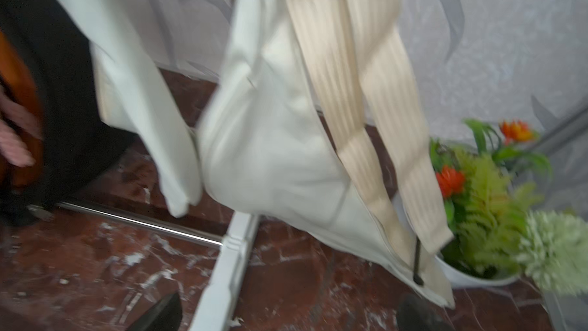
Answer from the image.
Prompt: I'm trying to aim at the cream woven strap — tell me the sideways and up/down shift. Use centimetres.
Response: 2.5cm right and 10.6cm up, roughly.

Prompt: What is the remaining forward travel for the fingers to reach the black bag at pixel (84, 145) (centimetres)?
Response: The black bag at pixel (84, 145): 20.8cm.

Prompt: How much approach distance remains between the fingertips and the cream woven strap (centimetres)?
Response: Still 6.1cm.

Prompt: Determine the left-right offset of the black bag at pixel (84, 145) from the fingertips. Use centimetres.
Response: Close to 26.6cm left.

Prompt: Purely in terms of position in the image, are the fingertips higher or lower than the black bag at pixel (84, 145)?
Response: In the image, the fingertips appear lower than the black bag at pixel (84, 145).

